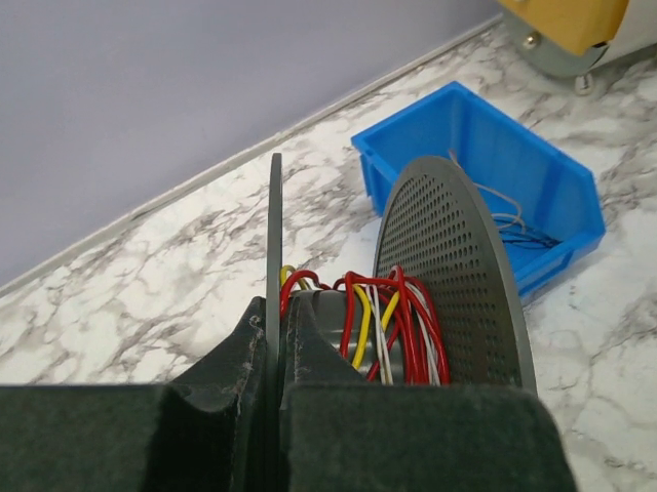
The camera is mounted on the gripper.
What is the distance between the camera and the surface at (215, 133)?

68.6 centimetres.

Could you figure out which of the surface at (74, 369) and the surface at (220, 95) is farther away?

The surface at (220, 95).

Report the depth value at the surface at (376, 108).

72.4 centimetres.

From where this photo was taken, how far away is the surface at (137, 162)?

65.2 centimetres.

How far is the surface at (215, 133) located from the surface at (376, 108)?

26.1 centimetres.

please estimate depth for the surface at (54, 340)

58.1 centimetres.

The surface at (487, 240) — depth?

13.1 centimetres.

